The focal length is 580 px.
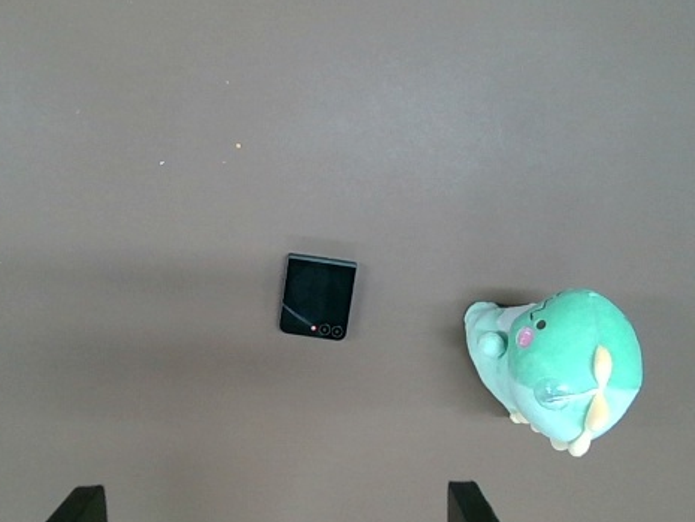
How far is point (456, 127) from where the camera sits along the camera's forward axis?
0.590 metres

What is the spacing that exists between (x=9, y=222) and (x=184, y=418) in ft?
0.911

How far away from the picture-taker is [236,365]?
0.615 m

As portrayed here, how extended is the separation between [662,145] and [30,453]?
2.460ft

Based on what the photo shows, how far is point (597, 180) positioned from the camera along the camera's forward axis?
0.602 m

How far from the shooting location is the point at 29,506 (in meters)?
0.628

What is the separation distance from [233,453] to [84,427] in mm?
169

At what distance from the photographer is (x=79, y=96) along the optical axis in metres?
0.572

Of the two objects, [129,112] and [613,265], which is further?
[613,265]

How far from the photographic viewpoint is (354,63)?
1.898 feet

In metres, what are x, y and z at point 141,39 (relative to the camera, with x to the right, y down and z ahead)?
(-0.204, -0.219, 0.568)

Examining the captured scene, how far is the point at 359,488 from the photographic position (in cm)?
63.9

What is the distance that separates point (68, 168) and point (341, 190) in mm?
282

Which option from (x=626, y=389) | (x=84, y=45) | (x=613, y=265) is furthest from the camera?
(x=613, y=265)

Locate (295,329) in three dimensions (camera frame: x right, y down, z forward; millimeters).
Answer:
(-55, 72, 604)

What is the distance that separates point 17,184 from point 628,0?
0.636 metres

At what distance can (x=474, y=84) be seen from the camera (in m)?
0.585

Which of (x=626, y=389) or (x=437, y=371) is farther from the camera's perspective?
(x=437, y=371)

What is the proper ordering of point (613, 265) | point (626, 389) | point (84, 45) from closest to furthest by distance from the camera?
point (626, 389), point (84, 45), point (613, 265)

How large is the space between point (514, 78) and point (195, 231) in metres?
0.356

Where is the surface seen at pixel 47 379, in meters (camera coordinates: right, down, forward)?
(-0.329, 0.129, 0.609)

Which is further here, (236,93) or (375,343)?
(375,343)

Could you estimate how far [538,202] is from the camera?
603 mm
